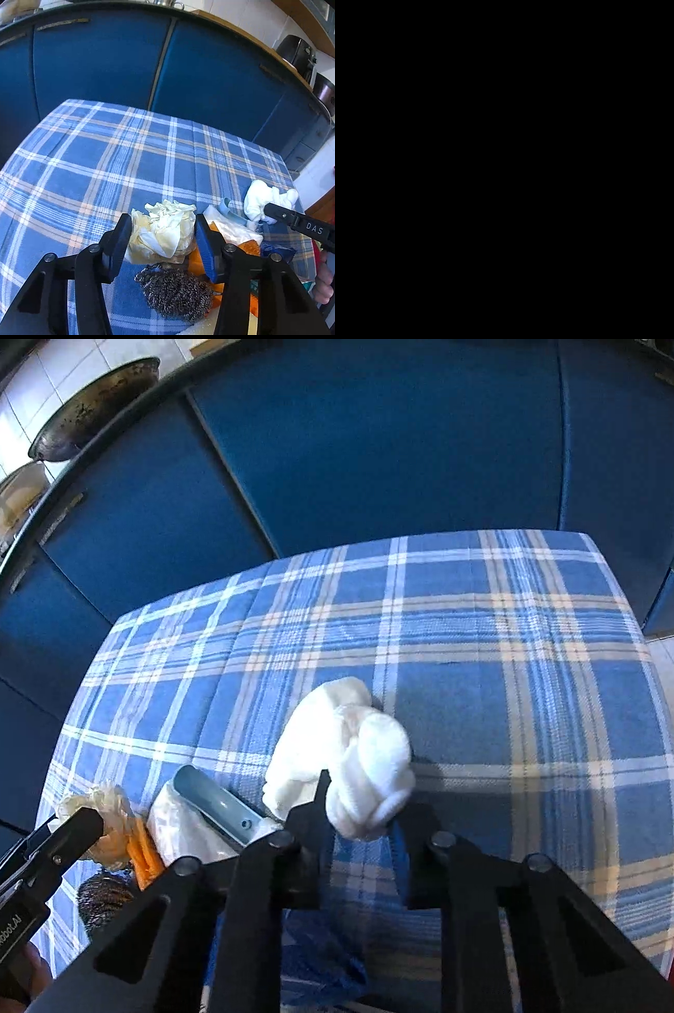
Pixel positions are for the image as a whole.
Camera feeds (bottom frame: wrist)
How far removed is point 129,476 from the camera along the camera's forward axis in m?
0.308

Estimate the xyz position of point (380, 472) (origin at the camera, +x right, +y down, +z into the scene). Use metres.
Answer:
(0.051, -0.265, 0.349)

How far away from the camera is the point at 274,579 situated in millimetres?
253

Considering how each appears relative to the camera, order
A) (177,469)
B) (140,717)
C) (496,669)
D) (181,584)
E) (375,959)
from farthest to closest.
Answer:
(181,584)
(177,469)
(140,717)
(496,669)
(375,959)

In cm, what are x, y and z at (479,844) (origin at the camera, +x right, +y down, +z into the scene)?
(5.6, 6.7, 10.5)

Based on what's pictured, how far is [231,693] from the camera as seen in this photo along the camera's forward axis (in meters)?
0.197

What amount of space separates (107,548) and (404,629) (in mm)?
506

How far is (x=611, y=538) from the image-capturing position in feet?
1.234

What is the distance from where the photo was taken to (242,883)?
59 millimetres

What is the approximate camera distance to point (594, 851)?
0.081 meters

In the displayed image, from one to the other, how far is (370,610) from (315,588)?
54 mm

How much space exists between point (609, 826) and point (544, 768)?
0.042 metres

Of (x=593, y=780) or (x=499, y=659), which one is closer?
(x=593, y=780)

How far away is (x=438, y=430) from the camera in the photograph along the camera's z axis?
0.293 m

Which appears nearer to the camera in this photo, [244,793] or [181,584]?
[244,793]

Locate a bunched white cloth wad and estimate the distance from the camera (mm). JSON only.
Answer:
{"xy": [347, 743], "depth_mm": 103}

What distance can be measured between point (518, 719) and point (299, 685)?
0.386 ft

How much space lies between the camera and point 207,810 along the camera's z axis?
138 millimetres
